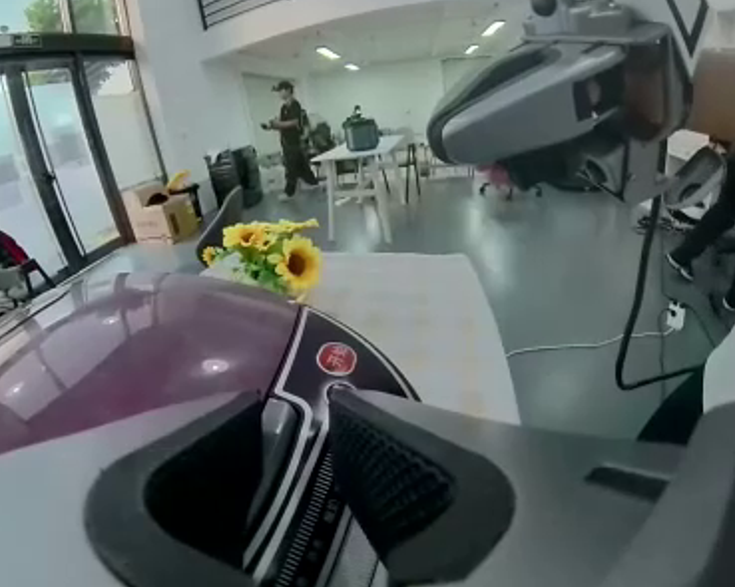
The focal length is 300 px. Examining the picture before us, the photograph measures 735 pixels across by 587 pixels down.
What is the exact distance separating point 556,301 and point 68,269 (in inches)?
173.07

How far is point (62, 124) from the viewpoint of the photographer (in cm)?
180.9

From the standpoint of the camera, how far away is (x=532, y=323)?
1.612 meters

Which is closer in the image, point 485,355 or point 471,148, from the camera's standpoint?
point 471,148

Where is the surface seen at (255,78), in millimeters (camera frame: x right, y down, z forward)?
(-1936, -4044, 4459)

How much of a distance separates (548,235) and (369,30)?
3.992 m

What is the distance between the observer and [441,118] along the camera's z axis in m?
0.142

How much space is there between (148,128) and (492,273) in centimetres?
446.3

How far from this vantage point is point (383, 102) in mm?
5406

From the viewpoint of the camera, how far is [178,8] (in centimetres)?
259.3

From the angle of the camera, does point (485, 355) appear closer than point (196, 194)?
Yes

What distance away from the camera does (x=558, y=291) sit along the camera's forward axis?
71.51 inches

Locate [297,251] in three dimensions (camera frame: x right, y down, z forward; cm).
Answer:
(-10.9, -6.6, 46.3)

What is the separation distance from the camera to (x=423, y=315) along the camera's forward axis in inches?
20.41

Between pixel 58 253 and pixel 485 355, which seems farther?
pixel 58 253

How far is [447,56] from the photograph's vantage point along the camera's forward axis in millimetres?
5146

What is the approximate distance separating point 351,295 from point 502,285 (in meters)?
1.617

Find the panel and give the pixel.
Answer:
(335, 363)
